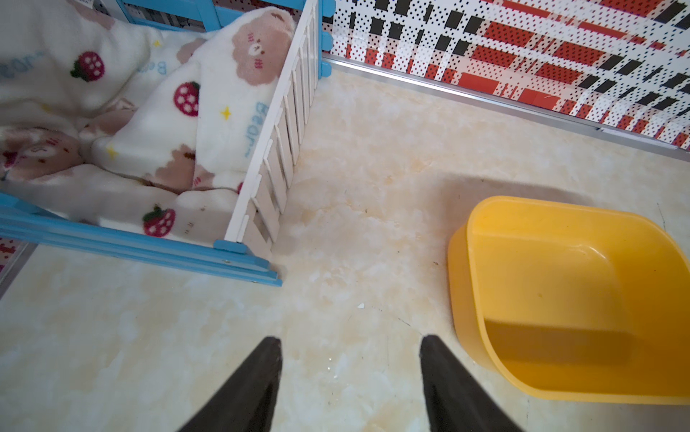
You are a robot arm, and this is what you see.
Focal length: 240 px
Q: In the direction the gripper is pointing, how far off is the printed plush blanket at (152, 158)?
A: 17.0 centimetres ahead.
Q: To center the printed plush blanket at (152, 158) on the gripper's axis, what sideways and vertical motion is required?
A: Move the gripper 19.1 centimetres to the left and 2.6 centimetres up.
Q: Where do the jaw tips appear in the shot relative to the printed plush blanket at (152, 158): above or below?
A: The jaw tips appear below the printed plush blanket at (152, 158) in the shot.
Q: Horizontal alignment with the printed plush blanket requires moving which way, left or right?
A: Hmm, left.
